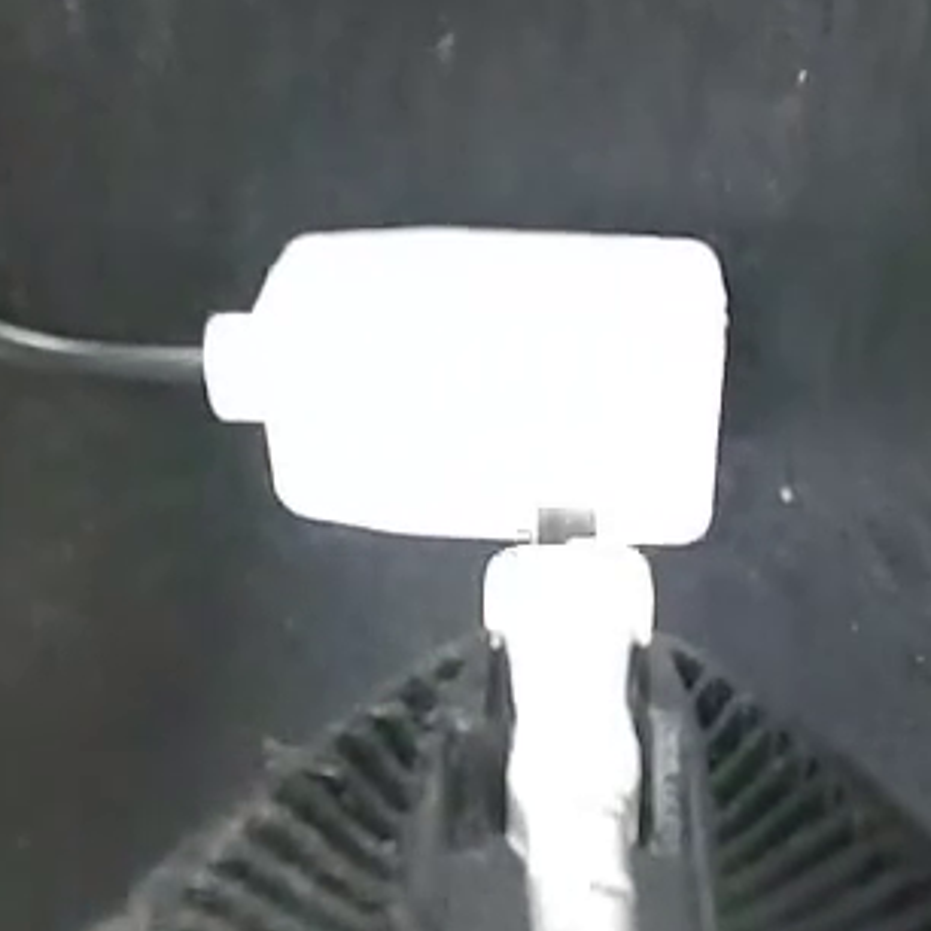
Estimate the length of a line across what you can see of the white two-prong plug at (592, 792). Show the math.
Actual span ≈ 1.2 cm
Endpoints: (506, 792), (643, 792)
Span in pixels = 643 - 506 = 137 px
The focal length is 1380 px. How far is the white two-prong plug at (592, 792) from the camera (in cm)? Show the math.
Distance = focal length × actual span / span in pixels = 1380 × 1.2 / 137 = 12.1 cm
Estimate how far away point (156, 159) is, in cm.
14.8
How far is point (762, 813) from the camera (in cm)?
10.6
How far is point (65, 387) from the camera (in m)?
0.165
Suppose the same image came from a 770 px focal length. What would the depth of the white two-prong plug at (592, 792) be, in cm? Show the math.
Distance = focal length × actual span / span in pixels = 770 × 1.2 / 137 = 6.7 cm
